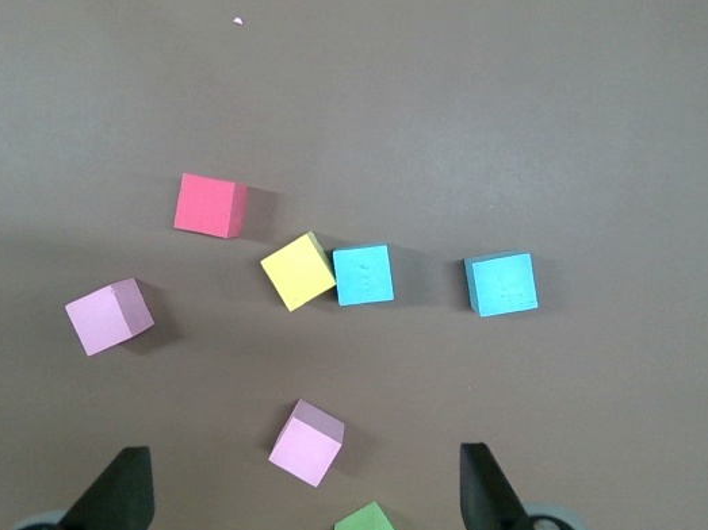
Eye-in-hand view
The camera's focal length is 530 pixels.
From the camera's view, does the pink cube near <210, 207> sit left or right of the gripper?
left
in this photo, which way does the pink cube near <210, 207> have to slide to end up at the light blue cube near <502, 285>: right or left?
right
